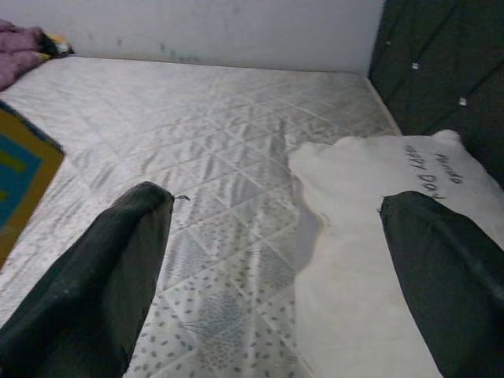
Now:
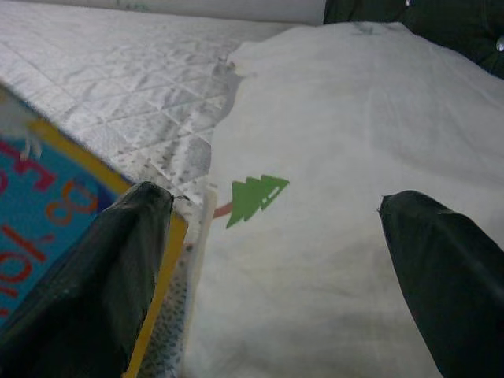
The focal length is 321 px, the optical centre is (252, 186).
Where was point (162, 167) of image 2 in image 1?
[241, 285]
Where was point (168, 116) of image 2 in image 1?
[237, 218]
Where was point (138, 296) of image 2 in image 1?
on the gripper
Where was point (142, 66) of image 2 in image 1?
[205, 145]
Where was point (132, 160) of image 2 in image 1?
[215, 277]
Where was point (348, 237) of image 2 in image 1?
out of view
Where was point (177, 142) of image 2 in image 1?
[249, 252]
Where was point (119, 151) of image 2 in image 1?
[202, 265]
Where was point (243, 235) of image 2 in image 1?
out of view
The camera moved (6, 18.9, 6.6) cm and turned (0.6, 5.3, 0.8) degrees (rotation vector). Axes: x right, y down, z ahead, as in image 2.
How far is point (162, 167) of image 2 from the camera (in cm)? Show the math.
Match in image 1: (241, 285)
Lens distortion: small
Corrected for the turn = (241, 285) rotated by (-0.6, -5.3, -0.8) degrees = (212, 290)
Disparity in y = 290 - 167 = 123 px
Pixels from centre = 290 - 186 = 104 px
Depth = (focal length * move down - pixels from centre * move ahead) / disparity = (321 * 18.9 - 104 * 6.6) / 123 = (6066.9 - 686.4) / 123 = 5380.5 / 123 = 43.7 cm
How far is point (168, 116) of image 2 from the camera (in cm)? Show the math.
Match in image 1: (237, 218)
Lens distortion: small
Corrected for the turn = (237, 218) rotated by (-0.6, -5.3, -0.8) degrees = (207, 222)
Disparity in y = 222 - 116 = 106 px
Pixels from centre = 222 - 186 = 36 px
Depth = (focal length * move down - pixels from centre * move ahead) / disparity = (321 * 18.9 - 36 * 6.6) / 106 = (6066.9 - 237.6) / 106 = 5829.3 / 106 = 55.0 cm
